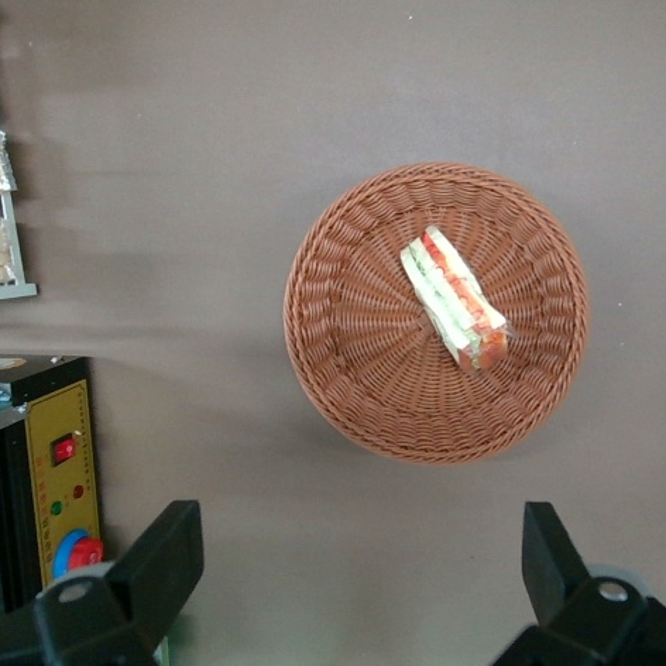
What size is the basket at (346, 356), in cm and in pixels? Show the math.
Real size ≈ 29.2 cm
Edges: (284, 313), (587, 313)
Size in the image = 587 − 284 = 303 px
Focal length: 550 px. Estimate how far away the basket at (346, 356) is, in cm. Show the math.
Distance = focal length × real size / size in the image = 550 × 29.2 / 303 = 53.0 cm
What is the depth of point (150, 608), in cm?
11.9
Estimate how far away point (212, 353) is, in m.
0.594
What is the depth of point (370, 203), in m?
0.533
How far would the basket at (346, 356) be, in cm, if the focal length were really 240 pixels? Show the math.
Distance = focal length × real size / size in the image = 240 × 29.2 / 303 = 23.1 cm
